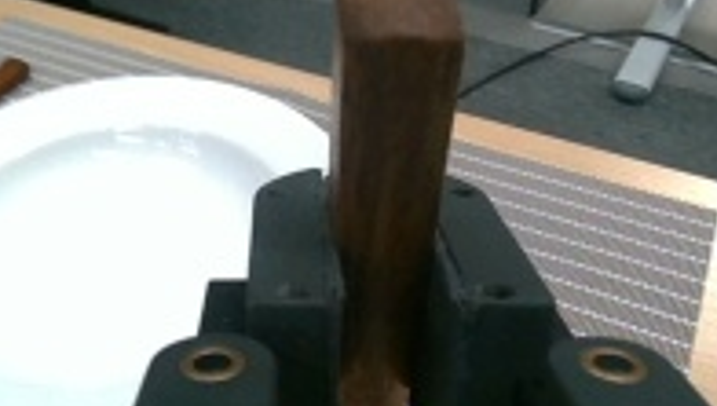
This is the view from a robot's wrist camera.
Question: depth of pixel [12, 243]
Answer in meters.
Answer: Approx. 0.343 meters

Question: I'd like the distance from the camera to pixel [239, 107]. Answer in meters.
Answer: Approx. 0.383 meters

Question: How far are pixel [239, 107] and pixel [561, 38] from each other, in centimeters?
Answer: Approx. 145.3 centimeters

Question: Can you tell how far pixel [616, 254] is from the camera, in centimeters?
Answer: Approx. 35.6 centimeters

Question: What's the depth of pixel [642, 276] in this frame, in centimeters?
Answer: Approx. 34.6 centimeters

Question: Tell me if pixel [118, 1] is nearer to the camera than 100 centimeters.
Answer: No

